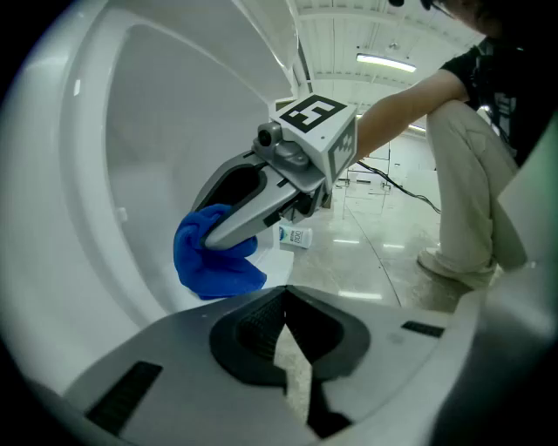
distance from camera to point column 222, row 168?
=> 15.0 centimetres.
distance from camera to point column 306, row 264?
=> 35.4 centimetres.
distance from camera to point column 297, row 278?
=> 30.4 centimetres.
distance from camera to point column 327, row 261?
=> 35.9 centimetres.
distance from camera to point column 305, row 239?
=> 41.2 centimetres.
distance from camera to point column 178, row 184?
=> 21.6 centimetres.
